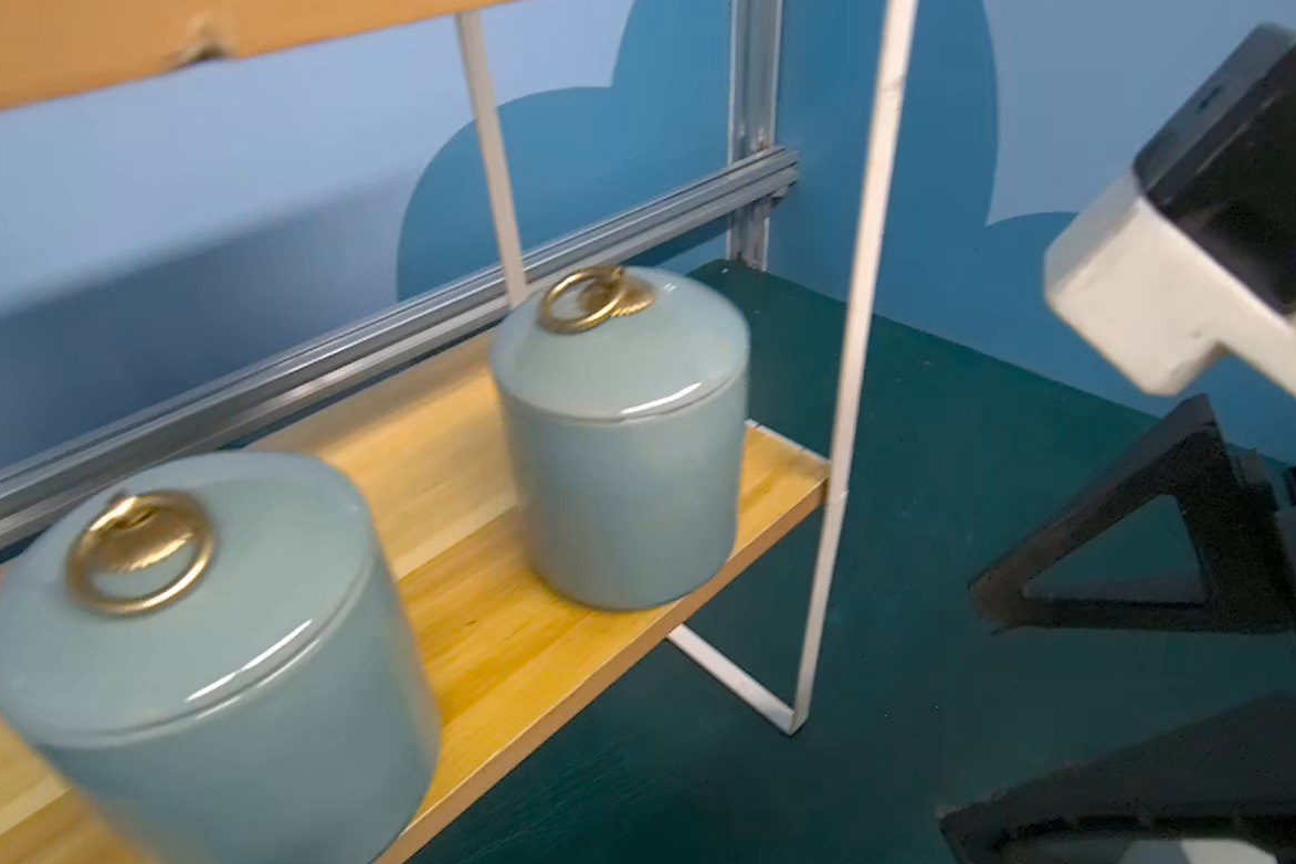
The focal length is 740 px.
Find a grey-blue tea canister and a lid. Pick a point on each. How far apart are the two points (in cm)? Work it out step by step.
Grey-blue tea canister: pixel (196, 641), depth ≈ 13.1 cm
Lid: pixel (203, 568), depth ≈ 13.6 cm
Gap in the image plane ≈ 1.2 cm
Depth gap = 13.6 − 13.1 = 0.5 cm
Total distance = √(gap in the image plane² + depth gap²) = √(1.2² + 0.5²) = 1.3 cm
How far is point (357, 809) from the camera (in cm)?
16.4
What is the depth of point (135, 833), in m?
0.145
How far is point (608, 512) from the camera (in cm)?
20.4
